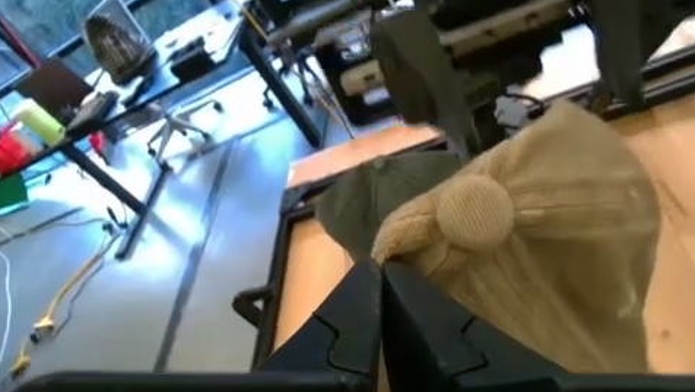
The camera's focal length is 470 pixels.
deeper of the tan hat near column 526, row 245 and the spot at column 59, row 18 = the spot at column 59, row 18
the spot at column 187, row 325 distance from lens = 2.19 m
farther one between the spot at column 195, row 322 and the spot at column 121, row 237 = the spot at column 121, row 237
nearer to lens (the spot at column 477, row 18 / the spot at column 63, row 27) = the spot at column 477, row 18
